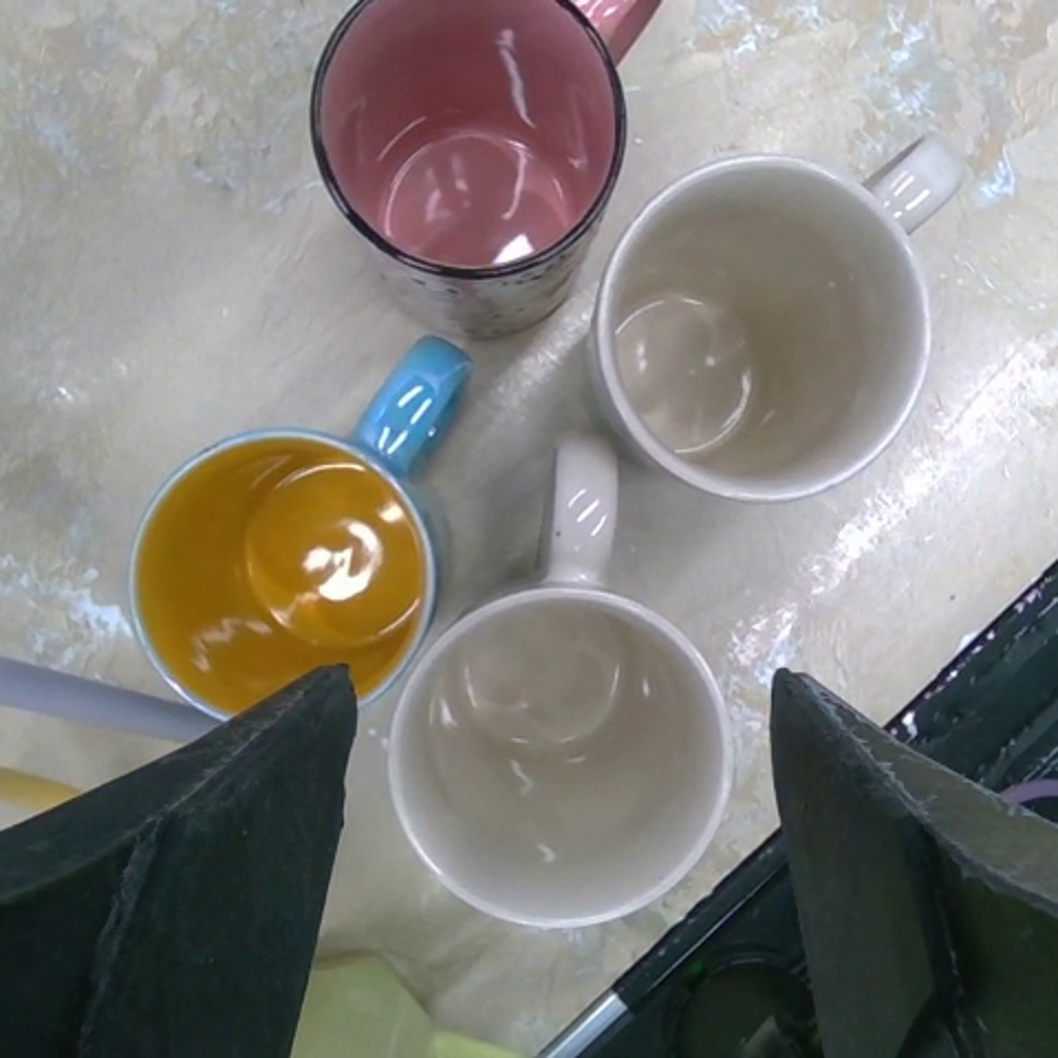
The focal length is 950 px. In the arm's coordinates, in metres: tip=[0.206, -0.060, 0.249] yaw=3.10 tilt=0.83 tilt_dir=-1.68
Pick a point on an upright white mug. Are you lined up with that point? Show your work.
Upright white mug: pixel (556, 761)
Spot straight below the gripper: (542, 587)
Offset right in the image: about 0.006 m
Offset up in the image: about -0.068 m
Image right, in the arm's axes = (cos(yaw), sin(yaw)) = (cos(3.10), sin(3.10)) = (-0.999, 0.042)
Image up, in the arm's axes = (-sin(yaw), cos(yaw)) = (-0.042, -0.999)
Move = offset right * image right + offset up * image up = 0.006 * (-0.999, 0.042) + (-0.068) * (-0.042, -0.999) = (-0.003, 0.068) m
Goal = tip + move = (0.206, -0.060) + (-0.003, 0.068) = (0.203, 0.008) m
Length of the move = sqrt((-0.003)^2 + 0.068^2) = 0.068 m
Lined up (within 0.02 m)? 0.068 >= 0.02, so no
